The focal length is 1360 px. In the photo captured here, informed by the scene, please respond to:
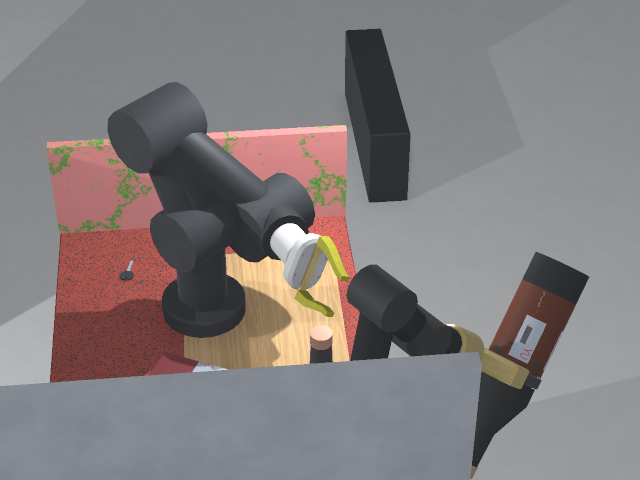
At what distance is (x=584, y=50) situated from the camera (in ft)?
15.16

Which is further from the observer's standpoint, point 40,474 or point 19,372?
point 19,372

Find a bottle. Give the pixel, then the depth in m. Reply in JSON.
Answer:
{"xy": [526, 342], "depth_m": 1.721}

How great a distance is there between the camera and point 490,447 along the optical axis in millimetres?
3197

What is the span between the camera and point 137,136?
206.0 centimetres

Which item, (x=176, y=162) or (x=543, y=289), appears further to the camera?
(x=176, y=162)

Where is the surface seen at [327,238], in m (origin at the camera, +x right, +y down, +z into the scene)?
(0.011, -0.002, 2.044)

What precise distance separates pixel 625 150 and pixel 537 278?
8.315 feet

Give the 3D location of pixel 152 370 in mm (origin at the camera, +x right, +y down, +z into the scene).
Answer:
(-263, 205, 2137)

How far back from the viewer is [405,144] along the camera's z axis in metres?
3.83

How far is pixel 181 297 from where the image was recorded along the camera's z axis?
223.4 cm

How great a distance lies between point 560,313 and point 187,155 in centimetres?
66.9

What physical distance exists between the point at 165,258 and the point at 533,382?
728mm

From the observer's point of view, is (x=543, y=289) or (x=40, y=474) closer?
(x=40, y=474)

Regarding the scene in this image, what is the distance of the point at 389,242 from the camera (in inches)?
149.69

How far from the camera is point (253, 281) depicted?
2.34 metres

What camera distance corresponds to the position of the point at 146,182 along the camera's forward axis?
8.130ft

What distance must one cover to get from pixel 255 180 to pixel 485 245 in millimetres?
1737
